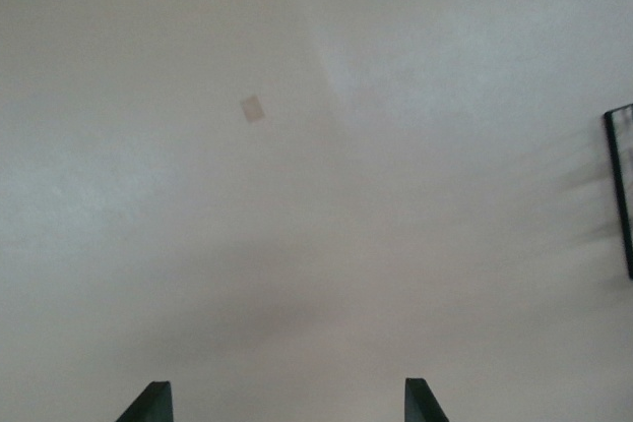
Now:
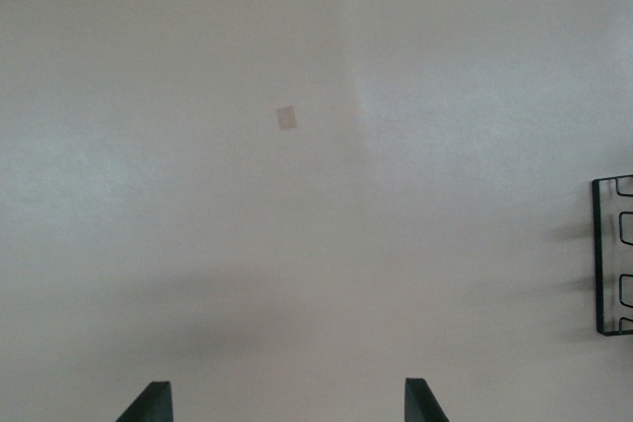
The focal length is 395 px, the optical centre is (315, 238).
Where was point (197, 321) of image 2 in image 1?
[204, 334]
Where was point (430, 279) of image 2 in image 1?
[436, 252]
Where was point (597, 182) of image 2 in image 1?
[610, 114]
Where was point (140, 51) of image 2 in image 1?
[87, 67]
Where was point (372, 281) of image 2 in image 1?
[374, 264]
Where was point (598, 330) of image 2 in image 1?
[631, 277]
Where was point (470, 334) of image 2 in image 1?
[489, 302]
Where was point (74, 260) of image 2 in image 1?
[72, 294]
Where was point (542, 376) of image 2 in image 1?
[574, 335]
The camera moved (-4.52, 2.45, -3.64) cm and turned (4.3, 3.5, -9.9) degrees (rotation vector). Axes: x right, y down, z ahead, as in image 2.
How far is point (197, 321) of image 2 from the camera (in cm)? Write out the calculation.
Same point in image 1: (204, 334)
Lens distortion: small
Without the rotation = (204, 334) rotated by (-4.3, -3.5, 9.9) degrees = (157, 345)
Parallax in x = 157 - 197 = -40 px
Pixels from centre = 157 - 315 = -158 px
Depth = (focal length * move right - pixels from centre * move ahead) / parallax = (395 * (-4.52) - (-158) * (-3.64)) / (-40) = (-1785.4 - 575.12) / (-40) = -2360.52 / (-40) = 59.0 cm
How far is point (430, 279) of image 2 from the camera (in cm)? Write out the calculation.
Same point in image 1: (436, 252)
Lens distortion: small
Without the rotation = (436, 252) rotated by (-4.3, -3.5, 9.9) degrees = (404, 300)
Parallax in x = 404 - 430 = -26 px
Pixels from centre = 404 - 315 = 89 px
Depth = (focal length * move right - pixels from centre * move ahead) / parallax = (395 * (-4.52) - 89 * (-3.64)) / (-26) = (-1785.4 - (-323.96)) / (-26) = -1461.44 / (-26) = 56.2 cm
